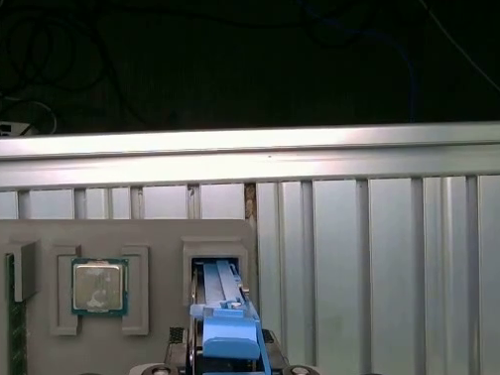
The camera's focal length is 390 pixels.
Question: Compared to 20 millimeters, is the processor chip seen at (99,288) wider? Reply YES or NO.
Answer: YES

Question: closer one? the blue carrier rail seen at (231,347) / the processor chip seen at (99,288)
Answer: blue carrier rail

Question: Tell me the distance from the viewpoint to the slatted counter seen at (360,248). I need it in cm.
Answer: 28.0

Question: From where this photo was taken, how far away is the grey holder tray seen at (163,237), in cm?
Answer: 26.9

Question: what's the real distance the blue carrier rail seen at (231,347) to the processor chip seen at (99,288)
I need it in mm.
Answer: 154

